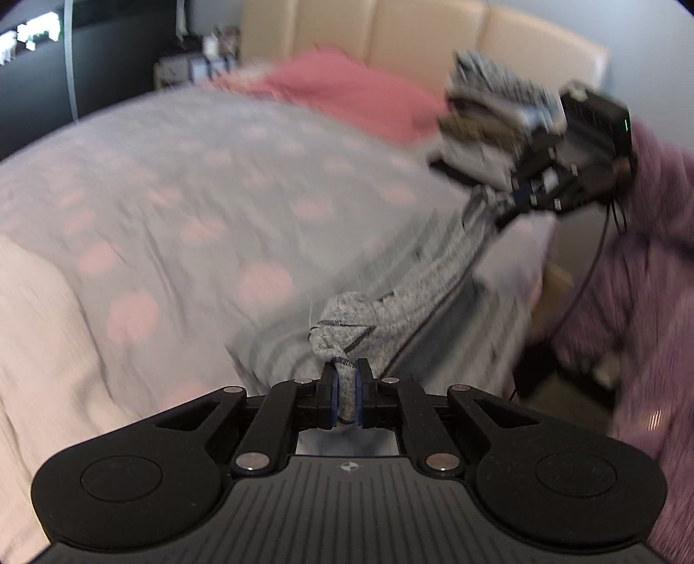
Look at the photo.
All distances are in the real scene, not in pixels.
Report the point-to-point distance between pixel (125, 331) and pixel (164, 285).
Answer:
8 cm
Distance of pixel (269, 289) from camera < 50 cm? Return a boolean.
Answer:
true
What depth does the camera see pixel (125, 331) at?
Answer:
30 cm
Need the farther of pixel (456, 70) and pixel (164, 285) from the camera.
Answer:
pixel (456, 70)
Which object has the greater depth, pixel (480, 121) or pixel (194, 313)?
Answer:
pixel (480, 121)
